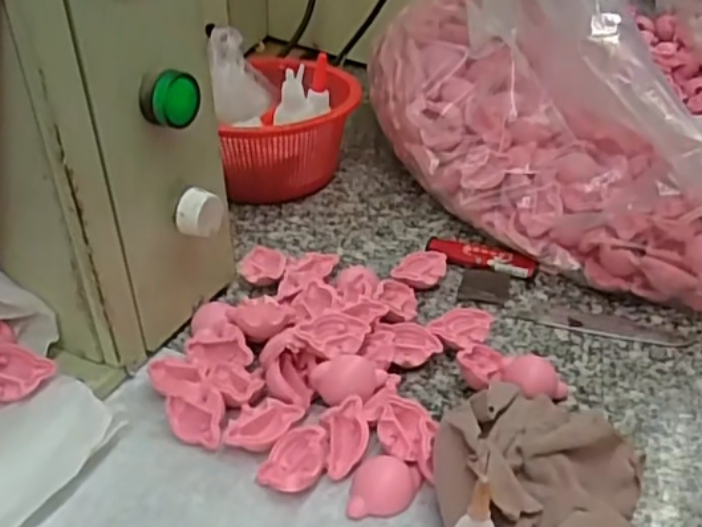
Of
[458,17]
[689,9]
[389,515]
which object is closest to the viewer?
[389,515]

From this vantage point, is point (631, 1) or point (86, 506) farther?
point (631, 1)

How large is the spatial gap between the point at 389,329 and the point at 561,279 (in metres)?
0.133

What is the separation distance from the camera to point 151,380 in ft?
1.327

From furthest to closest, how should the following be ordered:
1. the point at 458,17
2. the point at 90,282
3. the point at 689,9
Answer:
1. the point at 689,9
2. the point at 458,17
3. the point at 90,282

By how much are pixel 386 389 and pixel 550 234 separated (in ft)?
0.571

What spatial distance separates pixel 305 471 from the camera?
34.6cm

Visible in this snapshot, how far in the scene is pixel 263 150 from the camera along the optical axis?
1.786 feet

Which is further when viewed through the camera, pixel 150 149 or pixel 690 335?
pixel 690 335

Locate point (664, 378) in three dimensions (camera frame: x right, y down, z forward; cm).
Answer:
(17.5, 6.5, 41.0)

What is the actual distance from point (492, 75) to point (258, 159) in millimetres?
183

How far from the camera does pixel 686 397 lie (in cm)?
39.7

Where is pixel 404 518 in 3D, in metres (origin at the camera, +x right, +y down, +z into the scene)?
(0.024, 0.114, 0.340)

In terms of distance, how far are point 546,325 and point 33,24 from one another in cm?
31.1

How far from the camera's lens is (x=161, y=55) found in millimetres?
369

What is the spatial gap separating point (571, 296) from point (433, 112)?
0.166m

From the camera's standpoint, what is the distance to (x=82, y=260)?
14.63 inches

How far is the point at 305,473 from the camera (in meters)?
0.346

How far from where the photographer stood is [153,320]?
42.9cm

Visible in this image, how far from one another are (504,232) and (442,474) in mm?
202

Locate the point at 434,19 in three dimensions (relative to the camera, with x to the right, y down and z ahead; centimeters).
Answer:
(6.8, -19.7, 60.6)

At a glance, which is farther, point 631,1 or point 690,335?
point 631,1

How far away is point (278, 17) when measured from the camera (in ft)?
2.748
